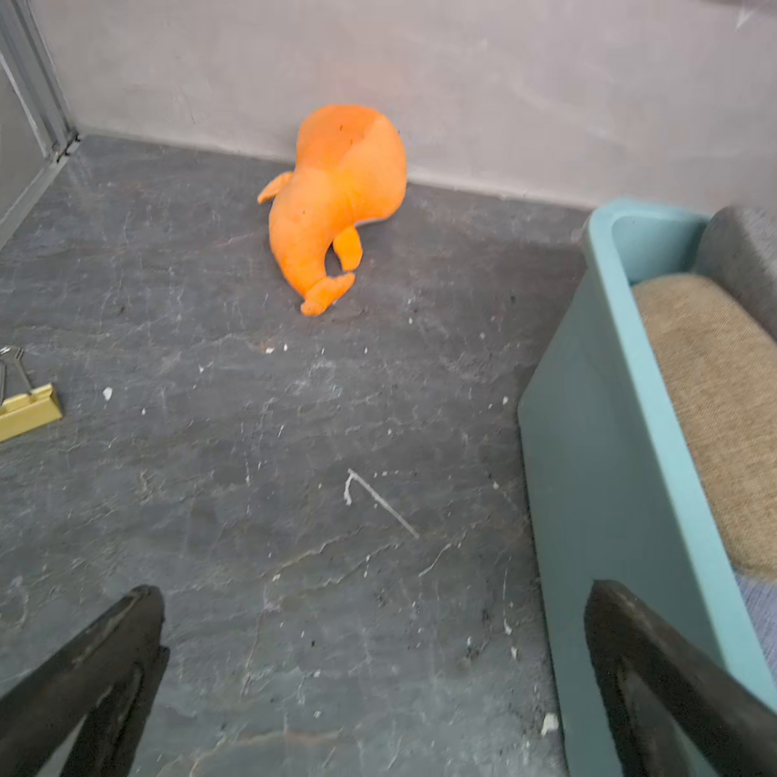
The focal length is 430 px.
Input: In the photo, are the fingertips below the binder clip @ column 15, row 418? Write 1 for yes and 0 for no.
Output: 1
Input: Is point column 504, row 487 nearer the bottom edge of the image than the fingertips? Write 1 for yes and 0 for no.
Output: 0
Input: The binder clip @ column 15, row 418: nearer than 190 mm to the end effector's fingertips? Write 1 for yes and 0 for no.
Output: 0
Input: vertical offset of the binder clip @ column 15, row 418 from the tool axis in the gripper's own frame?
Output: down 84 mm
